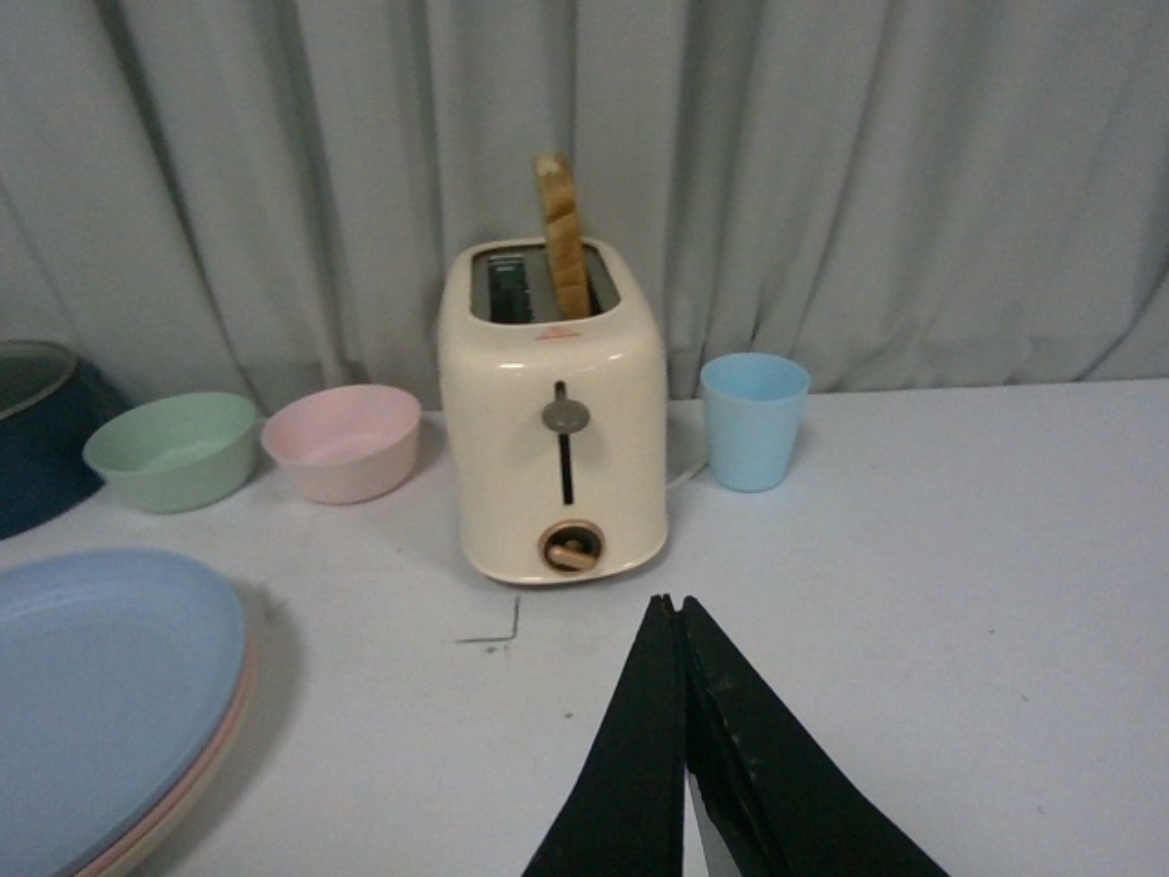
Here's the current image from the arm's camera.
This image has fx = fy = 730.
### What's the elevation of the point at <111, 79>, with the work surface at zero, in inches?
Its height is 11 inches.

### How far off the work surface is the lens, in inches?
The camera is at 12 inches.

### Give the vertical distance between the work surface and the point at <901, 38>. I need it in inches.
It's 11 inches up.

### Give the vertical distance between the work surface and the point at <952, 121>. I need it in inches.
Its height is 9 inches.

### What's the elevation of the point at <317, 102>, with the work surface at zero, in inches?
It's 10 inches up.

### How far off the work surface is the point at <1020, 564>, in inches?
It's 0 inches up.

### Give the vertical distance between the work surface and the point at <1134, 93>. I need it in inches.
Its height is 10 inches.

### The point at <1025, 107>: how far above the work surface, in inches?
It's 10 inches up.

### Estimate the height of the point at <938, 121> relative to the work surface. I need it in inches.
Its height is 9 inches.

